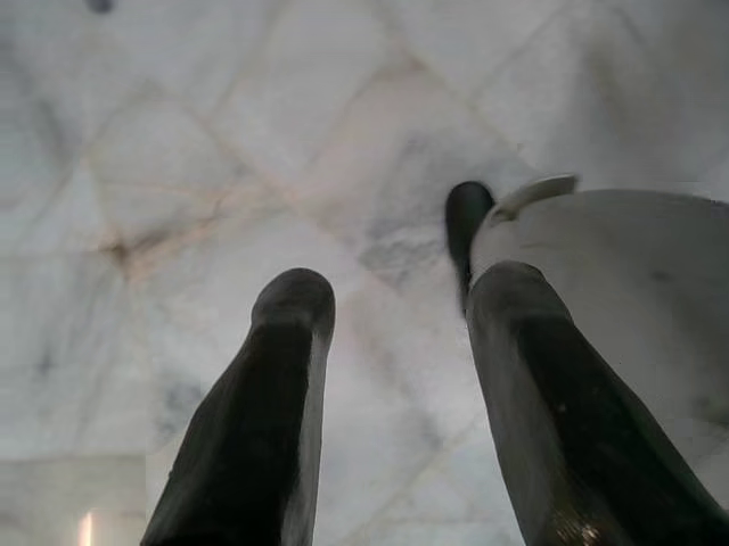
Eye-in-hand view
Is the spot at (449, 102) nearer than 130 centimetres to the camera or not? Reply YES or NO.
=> YES
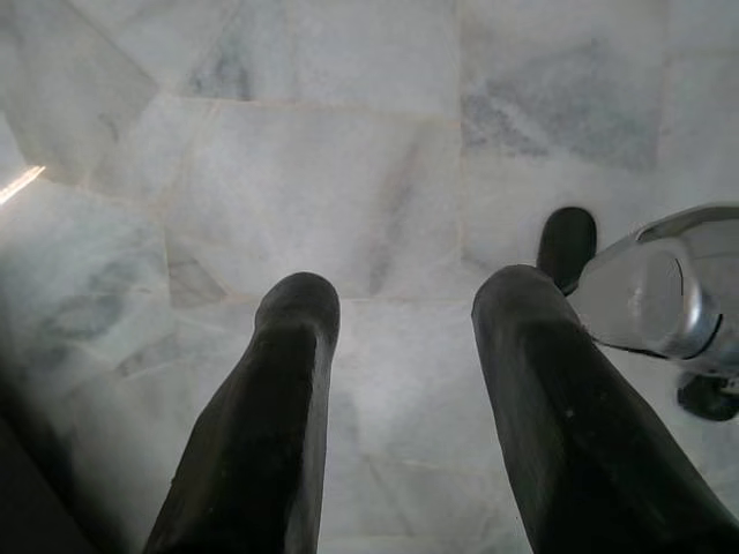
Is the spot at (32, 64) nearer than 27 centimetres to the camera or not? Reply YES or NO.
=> NO
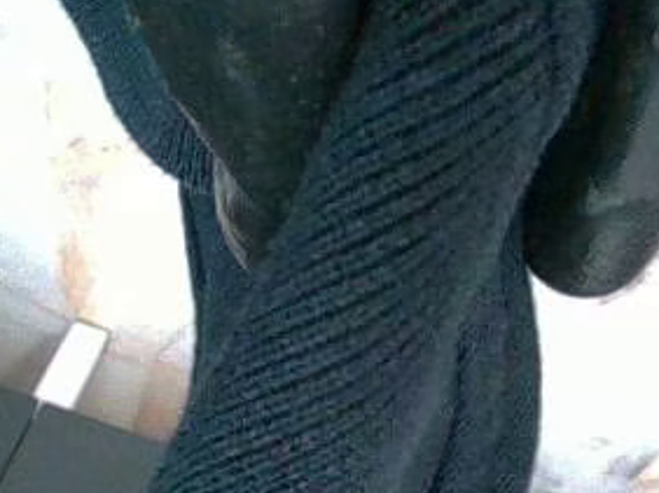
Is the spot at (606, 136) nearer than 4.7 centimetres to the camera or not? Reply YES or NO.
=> NO
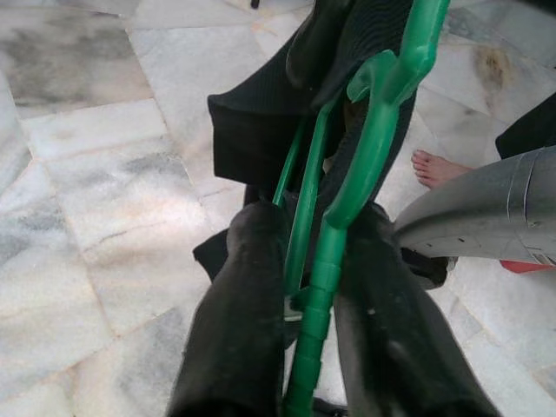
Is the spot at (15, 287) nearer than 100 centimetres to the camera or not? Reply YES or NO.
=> YES
